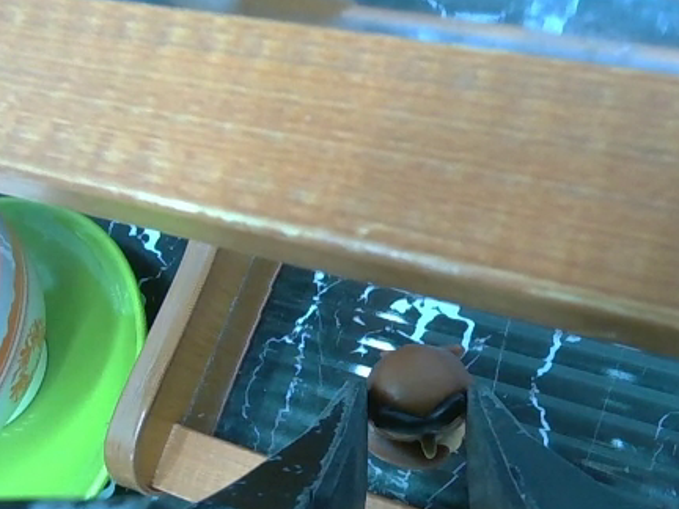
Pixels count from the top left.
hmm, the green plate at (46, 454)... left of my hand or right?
left
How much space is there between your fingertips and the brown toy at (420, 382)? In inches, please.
0.4
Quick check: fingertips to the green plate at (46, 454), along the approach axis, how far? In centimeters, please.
2.2
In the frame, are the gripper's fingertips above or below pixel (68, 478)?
above
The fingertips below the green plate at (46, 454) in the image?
no
